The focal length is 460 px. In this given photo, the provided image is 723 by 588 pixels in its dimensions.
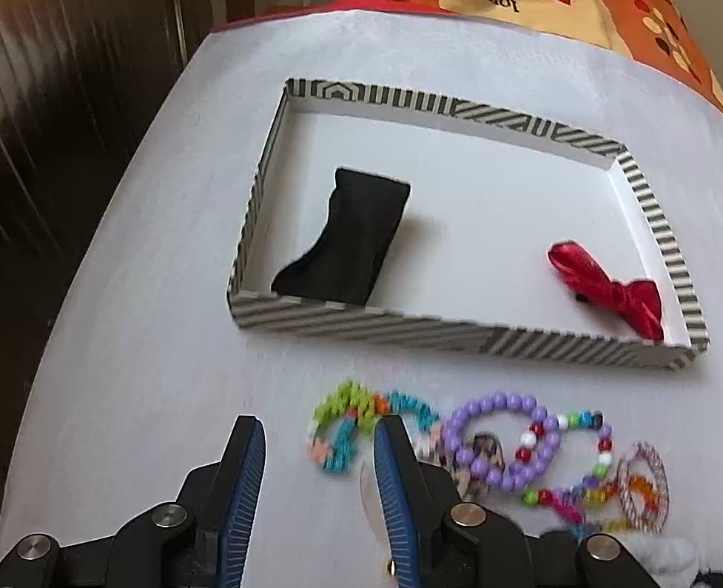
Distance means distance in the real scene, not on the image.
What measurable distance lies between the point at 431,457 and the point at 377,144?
0.253 m

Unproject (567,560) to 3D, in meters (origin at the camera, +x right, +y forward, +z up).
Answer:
(0.040, 0.068, -0.049)

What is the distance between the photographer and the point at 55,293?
385 millimetres

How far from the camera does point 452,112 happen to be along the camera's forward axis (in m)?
0.376

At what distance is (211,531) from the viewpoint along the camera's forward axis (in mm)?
70

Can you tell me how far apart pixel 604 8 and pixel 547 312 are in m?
0.503

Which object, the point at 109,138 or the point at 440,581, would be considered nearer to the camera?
the point at 440,581

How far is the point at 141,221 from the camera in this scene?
0.288 meters

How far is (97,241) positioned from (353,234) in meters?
0.176

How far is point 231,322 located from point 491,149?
0.903ft

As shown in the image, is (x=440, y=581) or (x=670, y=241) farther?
(x=670, y=241)

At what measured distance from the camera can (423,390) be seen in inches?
9.85

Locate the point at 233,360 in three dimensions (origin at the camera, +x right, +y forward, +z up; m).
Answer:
(-0.071, 0.244, -0.037)

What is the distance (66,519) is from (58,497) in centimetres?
1.3

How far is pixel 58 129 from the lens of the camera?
34.2 centimetres

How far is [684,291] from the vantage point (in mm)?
291

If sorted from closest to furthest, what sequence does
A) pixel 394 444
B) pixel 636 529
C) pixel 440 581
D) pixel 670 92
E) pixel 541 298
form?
1. pixel 440 581
2. pixel 394 444
3. pixel 636 529
4. pixel 541 298
5. pixel 670 92

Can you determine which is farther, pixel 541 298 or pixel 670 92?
pixel 670 92

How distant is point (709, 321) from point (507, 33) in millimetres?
360

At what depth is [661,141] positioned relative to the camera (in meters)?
0.429

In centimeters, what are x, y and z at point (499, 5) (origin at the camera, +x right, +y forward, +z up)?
(17.3, 45.3, 34.6)

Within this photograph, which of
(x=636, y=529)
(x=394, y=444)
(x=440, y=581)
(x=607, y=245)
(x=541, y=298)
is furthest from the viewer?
(x=607, y=245)

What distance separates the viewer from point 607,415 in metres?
0.255
